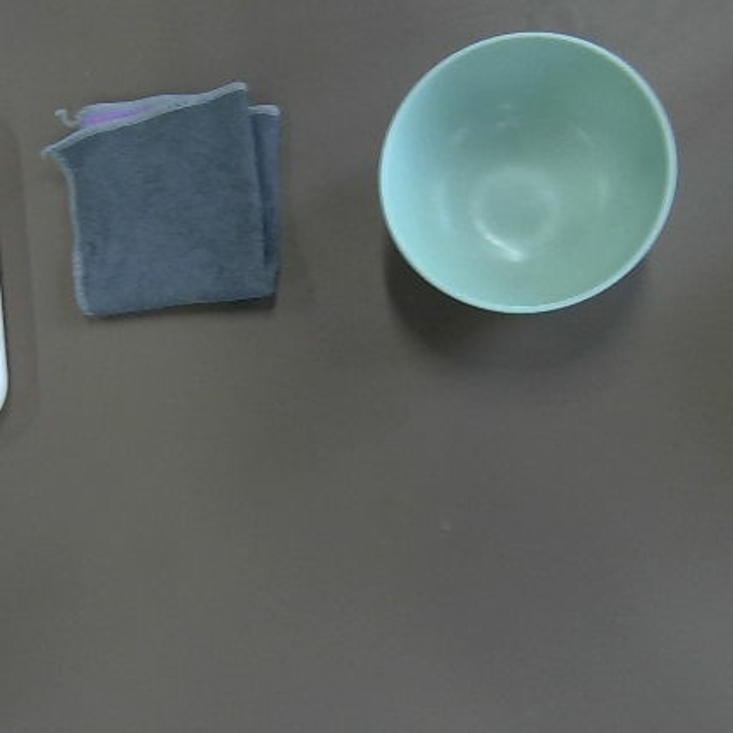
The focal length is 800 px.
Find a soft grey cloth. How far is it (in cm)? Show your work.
Pixel: (171, 172)
Opposite edges: (71, 211), (278, 186)
Apparent size = sqrt((278 - 71)**2 + (211 - 186)**2) = 209 px
Actual size ~ 13.2 cm
Distance from the camera = focal length * actual size / apparent size = 800 * 13.2 / 209 = 50.5 cm
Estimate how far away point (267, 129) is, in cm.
46.4
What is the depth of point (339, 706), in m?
0.440
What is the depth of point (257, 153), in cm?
46.3
